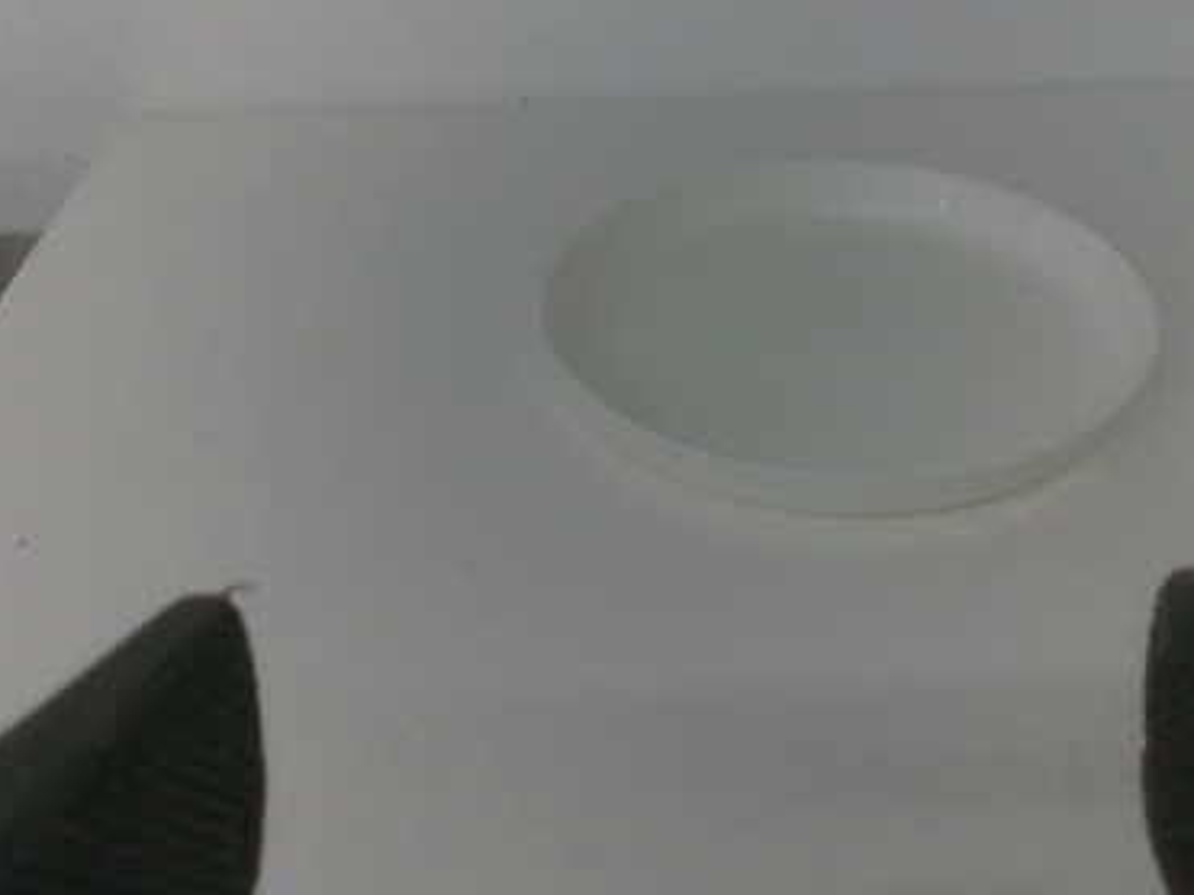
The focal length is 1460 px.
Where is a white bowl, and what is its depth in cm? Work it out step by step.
Position in the image: (854, 336)
Edge pixels: (548, 338), (1153, 338)
Size in the image = 1153 - 548 = 605 px
Physical size ≈ 17.9 cm
Depth = focal length · physical size / size in the image = 1460 · 17.9 / 605 = 43.2 cm
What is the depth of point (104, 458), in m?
0.41
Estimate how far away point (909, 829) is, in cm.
30.0
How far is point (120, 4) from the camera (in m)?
0.59
